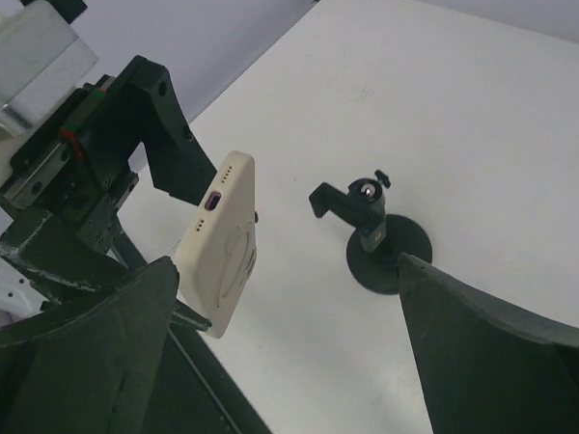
Can you estimate how far the point at <291, 70> is from the point at <128, 124> (centimetres)? Answer: Approx. 59.5 centimeters.
In this picture, how far from the camera is the point at <399, 310> (centimetres)? Answer: Approx. 47.1 centimeters.
Is it more than 30 centimeters from the camera to the point at <118, 85>? Write 1 for yes and 0 for no. Answer: 0
Could you check which is nearer to the camera, the point at <433, 197> or the point at <128, 124>? Answer: The point at <128, 124>.
distance camera the point at <558, 408>
(in centimetres) Answer: Approx. 6.1 centimeters.
What is the direct line distance between the point at <399, 310> and the point at <118, 85> (centimetres)? Answer: Approx. 40.5 centimeters.
The point at <291, 70> is how far from the camera (centimetres)? Answer: Approx. 74.4 centimeters.
Roughly how far is the point at <558, 408> from the point at <433, 197> in the actual scene (centimetres)? Answer: Approx. 49.3 centimeters.
